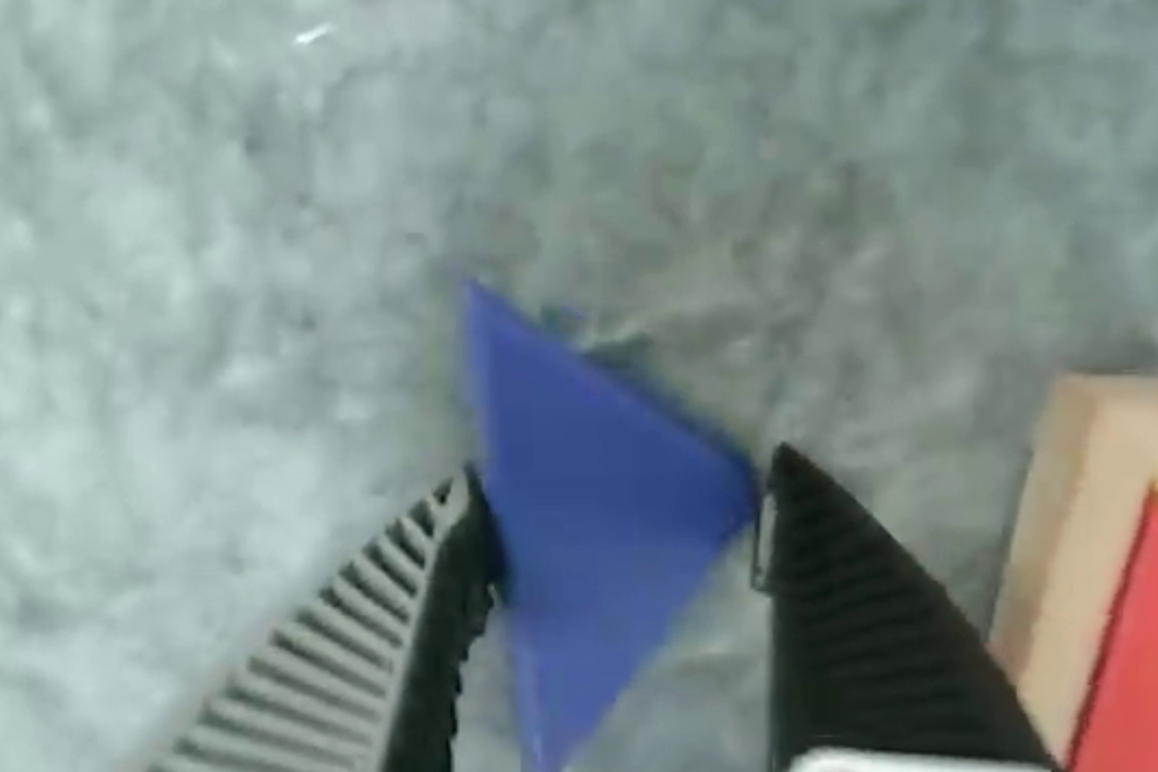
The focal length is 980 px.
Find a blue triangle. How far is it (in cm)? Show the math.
Location: (614, 501)
Opposite edges: (501, 535), (753, 500)
Size in pixels = sqrt((753 - 501)**2 + (535 - 500)**2) = 254 px
Actual size ~ 2.9 cm
Depth = focal length * actual size / size in pixels = 980 * 2.9 / 254 = 11.2 cm
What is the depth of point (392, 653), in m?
0.092
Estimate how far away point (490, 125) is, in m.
0.099
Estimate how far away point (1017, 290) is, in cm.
10.9
